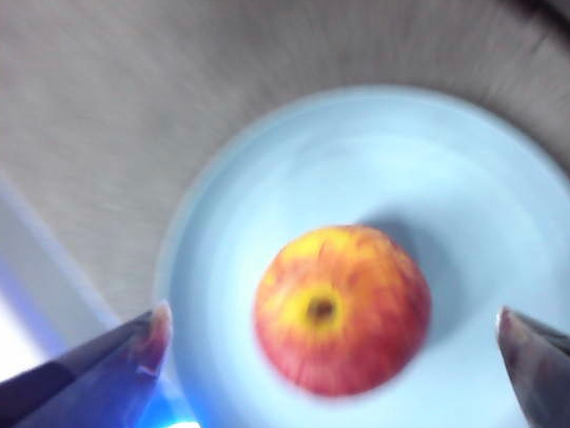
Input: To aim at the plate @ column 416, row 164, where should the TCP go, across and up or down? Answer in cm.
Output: 3.8 cm to the right, 1.9 cm up.
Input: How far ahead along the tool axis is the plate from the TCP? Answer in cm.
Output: 10.6 cm.
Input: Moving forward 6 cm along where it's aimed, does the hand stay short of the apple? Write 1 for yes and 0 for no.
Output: 0
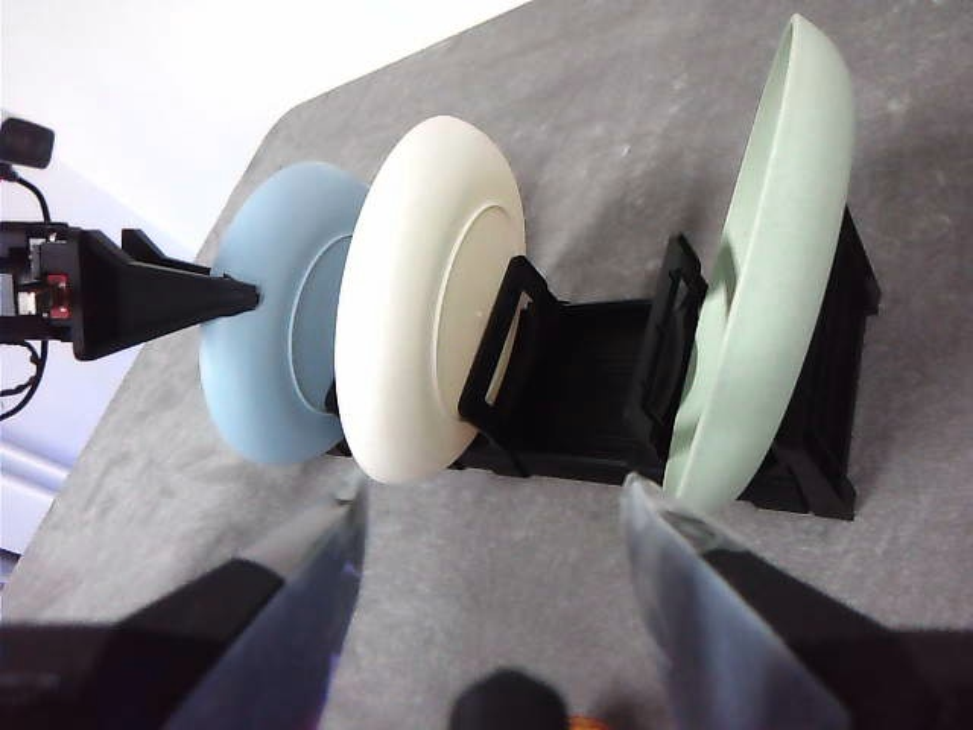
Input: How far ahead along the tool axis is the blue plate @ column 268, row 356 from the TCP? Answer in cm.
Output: 24.8 cm.
